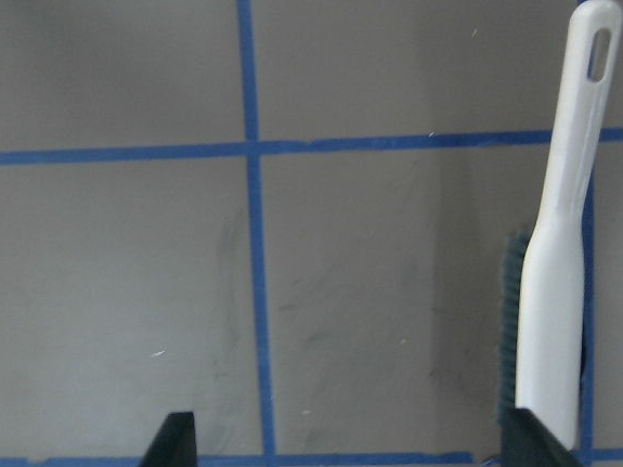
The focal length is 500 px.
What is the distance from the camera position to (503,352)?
367 mm

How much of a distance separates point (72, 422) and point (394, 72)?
35.5 cm

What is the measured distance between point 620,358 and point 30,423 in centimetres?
44.6

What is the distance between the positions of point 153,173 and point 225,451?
8.49 inches

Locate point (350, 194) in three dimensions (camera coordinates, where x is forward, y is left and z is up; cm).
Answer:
(36.2, -2.8, 2.8)

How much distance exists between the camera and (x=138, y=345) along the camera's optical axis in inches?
14.78

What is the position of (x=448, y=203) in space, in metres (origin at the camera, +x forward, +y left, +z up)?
(0.361, -0.098, 0.022)

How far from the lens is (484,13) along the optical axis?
13.78 inches

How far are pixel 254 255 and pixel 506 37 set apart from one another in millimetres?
234

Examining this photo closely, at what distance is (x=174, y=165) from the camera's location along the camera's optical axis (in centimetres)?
36.4

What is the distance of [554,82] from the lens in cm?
35.2

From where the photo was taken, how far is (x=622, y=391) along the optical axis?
36.8 cm

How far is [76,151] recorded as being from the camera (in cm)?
36.6

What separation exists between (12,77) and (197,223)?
0.559 feet

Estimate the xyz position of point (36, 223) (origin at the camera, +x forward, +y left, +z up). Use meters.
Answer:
(0.371, 0.204, 0.007)

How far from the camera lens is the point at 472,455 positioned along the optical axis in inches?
14.76

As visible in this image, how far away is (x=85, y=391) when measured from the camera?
1.246ft

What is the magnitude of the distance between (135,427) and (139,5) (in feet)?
1.02
